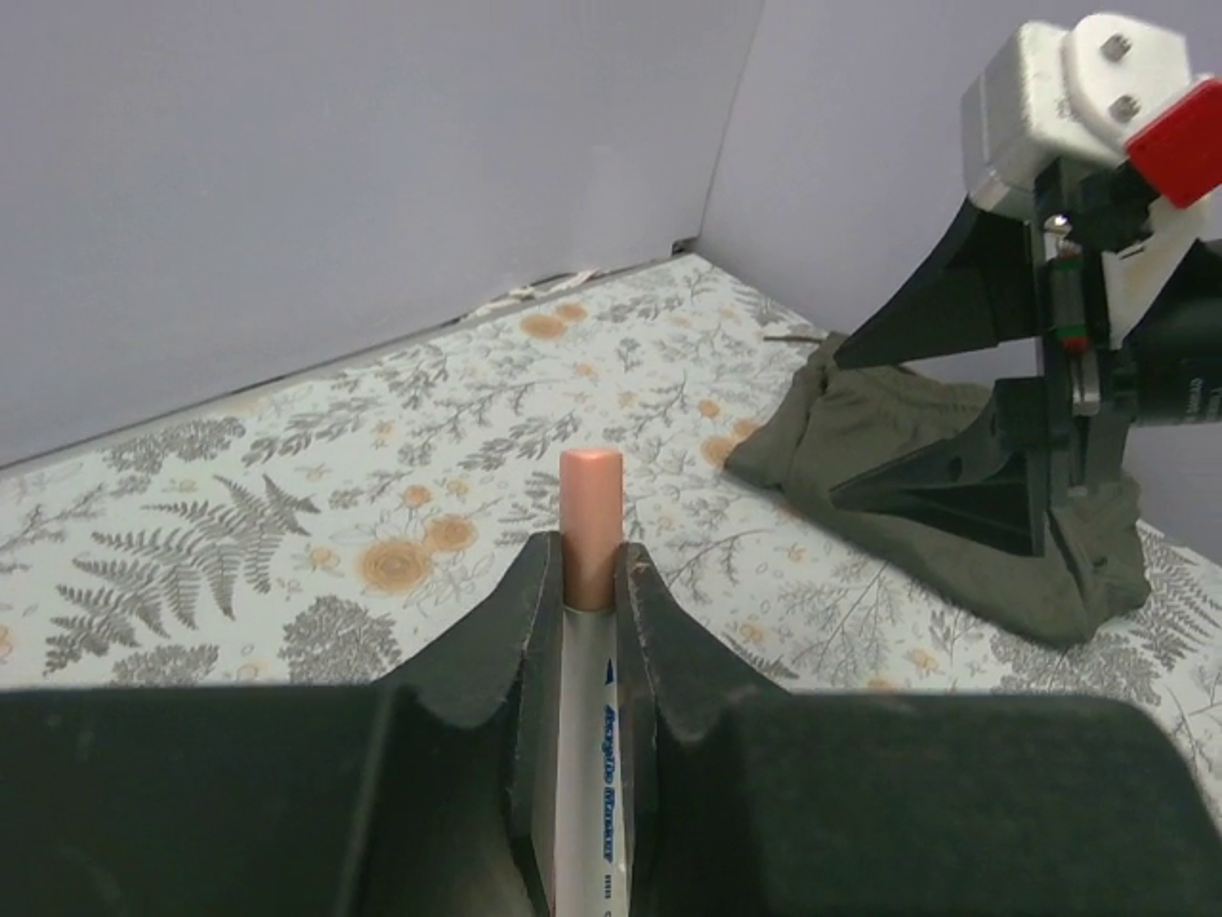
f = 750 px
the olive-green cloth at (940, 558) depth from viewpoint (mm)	496
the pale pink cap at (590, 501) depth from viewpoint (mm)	139
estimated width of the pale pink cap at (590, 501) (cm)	1.2
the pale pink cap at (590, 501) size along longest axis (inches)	1.2
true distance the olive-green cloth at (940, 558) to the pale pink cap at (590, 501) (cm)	42.8
